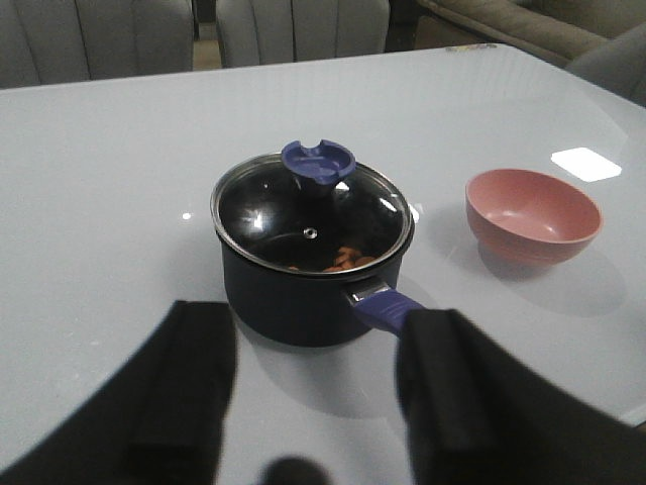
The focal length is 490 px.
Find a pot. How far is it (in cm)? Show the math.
Position in the image: (321, 207)
Endpoints: (300, 144), (334, 344)
Size in pixels = √((334 − 300)² + (344 − 144)²) = 203 px
True size ≈ 16.8 cm
Distance from the camera = focal length × true size ÷ size in pixels = 490 × 16.8 ÷ 203 = 40.6 cm
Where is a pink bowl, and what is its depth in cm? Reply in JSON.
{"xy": [528, 216], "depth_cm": 56.2}
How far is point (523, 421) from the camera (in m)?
0.074
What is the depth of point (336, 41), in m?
1.385
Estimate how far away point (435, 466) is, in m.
0.081
